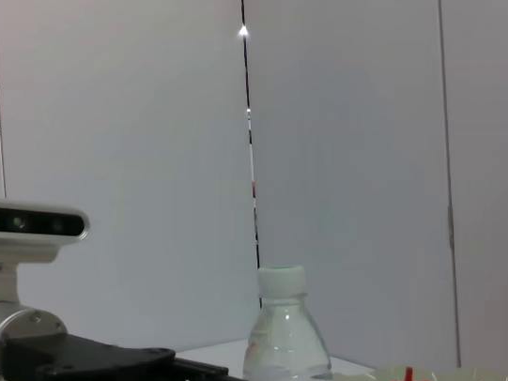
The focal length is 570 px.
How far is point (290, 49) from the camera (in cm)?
87.9
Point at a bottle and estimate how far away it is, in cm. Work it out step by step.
Location: (289, 374)
Endpoints: (244, 361), (329, 357)
Size in pixels = √((329 − 244)² + (361 − 357)²) = 85 px
True size ≈ 5.6 cm
Distance from the camera = focal length × true size ÷ size in pixels = 570 × 5.6 ÷ 85 = 37.6 cm
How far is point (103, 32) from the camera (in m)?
0.874
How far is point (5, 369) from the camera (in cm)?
35.2
